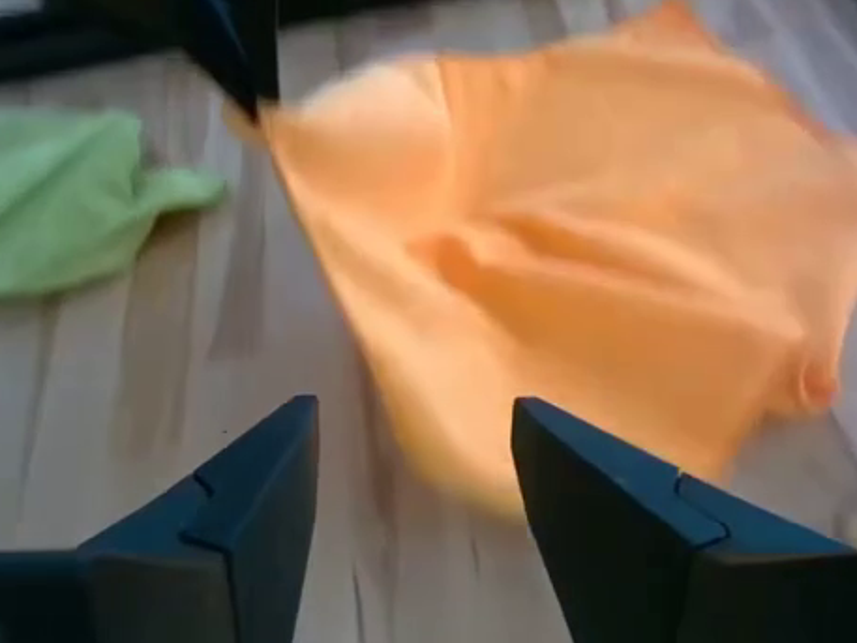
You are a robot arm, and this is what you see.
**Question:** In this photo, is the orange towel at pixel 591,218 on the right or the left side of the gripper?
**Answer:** right

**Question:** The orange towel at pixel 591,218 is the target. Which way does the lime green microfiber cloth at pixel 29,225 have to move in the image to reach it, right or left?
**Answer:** right

